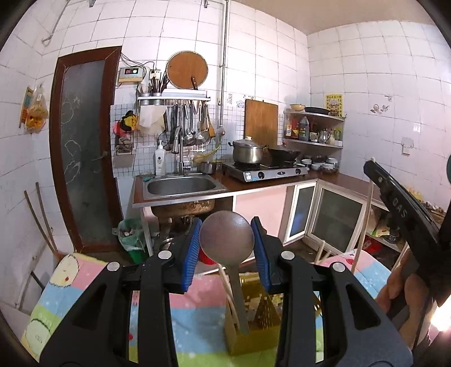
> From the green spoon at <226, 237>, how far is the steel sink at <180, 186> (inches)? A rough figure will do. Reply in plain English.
About 43 inches.
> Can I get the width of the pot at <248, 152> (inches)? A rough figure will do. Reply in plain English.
I'd put it at 9 inches.
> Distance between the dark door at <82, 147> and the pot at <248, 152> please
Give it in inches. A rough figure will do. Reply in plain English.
Roughly 54 inches in a straight line.
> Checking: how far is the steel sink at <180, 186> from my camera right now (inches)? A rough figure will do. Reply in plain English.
45 inches from the camera.
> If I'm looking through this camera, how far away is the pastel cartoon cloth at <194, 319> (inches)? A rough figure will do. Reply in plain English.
Depth: 11 inches.
